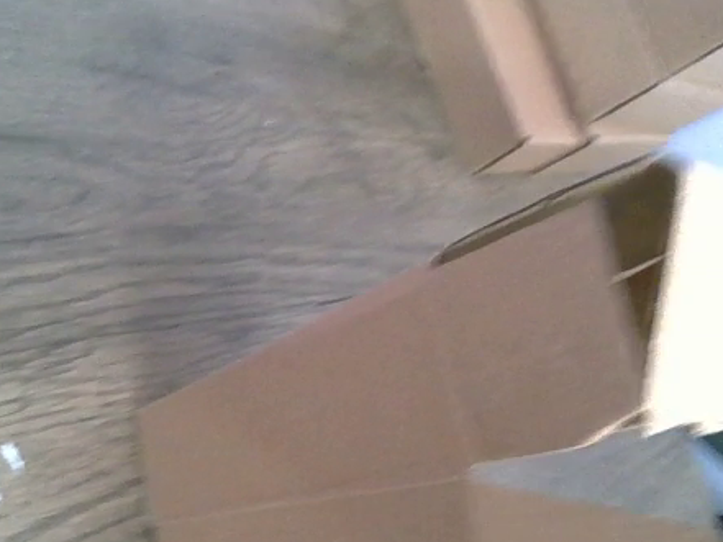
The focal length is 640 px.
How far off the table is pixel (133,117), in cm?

approximately 0.0 centimetres

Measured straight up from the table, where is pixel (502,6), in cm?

approximately 5.7 centimetres

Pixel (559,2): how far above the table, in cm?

approximately 8.0 centimetres

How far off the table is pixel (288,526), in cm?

approximately 10.6 centimetres

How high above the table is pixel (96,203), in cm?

approximately 0.0 centimetres

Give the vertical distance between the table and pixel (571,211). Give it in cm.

approximately 21.3 centimetres

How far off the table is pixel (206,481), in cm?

approximately 5.8 centimetres

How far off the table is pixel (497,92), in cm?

approximately 4.8 centimetres

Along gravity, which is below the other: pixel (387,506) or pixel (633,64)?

pixel (633,64)

